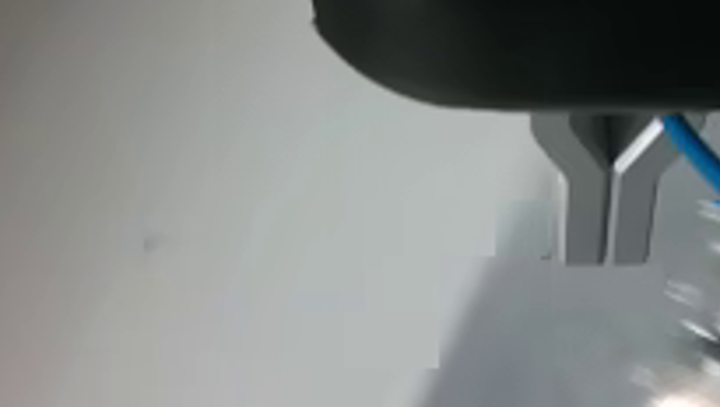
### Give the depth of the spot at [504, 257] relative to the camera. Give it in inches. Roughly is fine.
10

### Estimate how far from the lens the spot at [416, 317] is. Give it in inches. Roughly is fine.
10

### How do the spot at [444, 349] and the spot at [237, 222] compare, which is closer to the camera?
spot at [444, 349]

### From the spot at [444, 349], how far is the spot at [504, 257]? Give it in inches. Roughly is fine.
1

